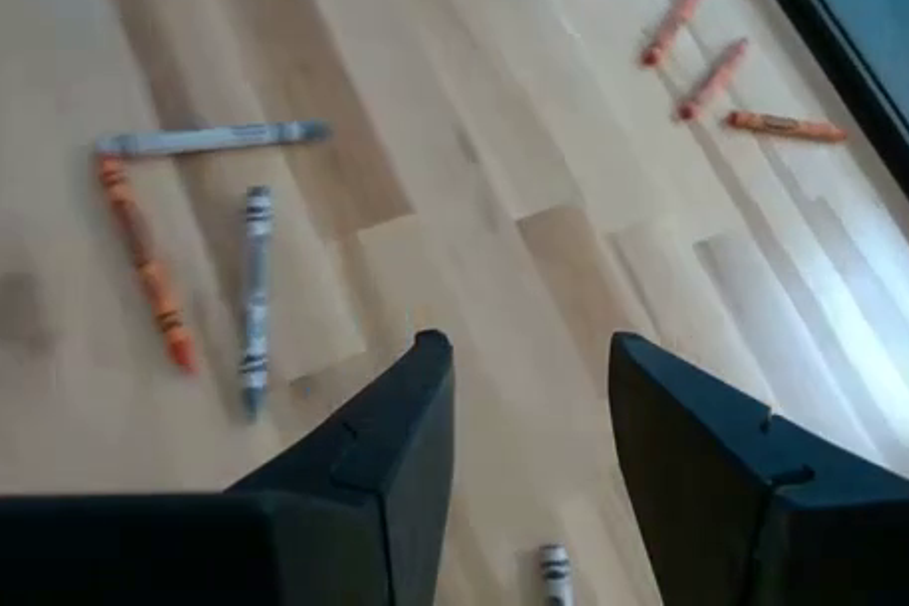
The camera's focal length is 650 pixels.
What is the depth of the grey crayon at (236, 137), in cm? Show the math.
Physical size ≈ 9.2 cm
Edge pixels: (96, 148), (328, 130)
Size in pixels = √((328 - 96)² + (148 - 130)²) = 233 px
Distance = focal length × physical size / size in pixels = 650 × 9.2 / 233 = 25.7 cm
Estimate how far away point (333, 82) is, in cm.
30.3
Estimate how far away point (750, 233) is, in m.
0.358
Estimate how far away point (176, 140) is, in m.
0.260
